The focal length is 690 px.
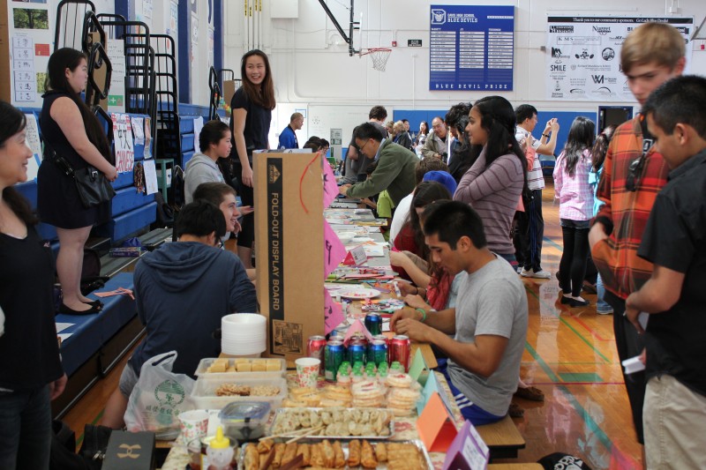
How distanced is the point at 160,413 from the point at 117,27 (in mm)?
8080

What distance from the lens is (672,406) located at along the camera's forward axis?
6.17ft

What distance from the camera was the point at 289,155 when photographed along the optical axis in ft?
7.62

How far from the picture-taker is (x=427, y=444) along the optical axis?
173 cm

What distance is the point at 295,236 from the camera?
236 cm

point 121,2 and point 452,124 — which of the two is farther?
point 121,2

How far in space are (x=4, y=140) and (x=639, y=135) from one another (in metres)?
1.95

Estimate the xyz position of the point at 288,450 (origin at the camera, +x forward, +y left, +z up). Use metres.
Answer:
(1.66, 0.16, -0.52)

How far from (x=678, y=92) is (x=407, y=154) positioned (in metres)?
4.36

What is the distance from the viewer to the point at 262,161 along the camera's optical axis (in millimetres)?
2340

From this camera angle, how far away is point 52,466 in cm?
247

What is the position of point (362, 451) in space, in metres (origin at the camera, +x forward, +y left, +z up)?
(1.67, -0.02, -0.52)

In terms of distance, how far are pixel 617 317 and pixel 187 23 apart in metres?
11.1

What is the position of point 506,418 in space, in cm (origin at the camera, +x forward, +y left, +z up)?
(271, -61, -72)

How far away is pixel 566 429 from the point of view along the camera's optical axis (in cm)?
375

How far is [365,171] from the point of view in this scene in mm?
7406

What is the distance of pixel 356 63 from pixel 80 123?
13158 millimetres

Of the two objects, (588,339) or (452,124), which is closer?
(588,339)

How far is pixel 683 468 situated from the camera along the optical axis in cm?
188

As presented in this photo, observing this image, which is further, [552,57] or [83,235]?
[552,57]

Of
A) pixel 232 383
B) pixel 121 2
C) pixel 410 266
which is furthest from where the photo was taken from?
pixel 121 2

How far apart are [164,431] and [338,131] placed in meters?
14.7

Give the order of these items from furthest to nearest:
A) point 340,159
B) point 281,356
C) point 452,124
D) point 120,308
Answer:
point 340,159 → point 452,124 → point 120,308 → point 281,356
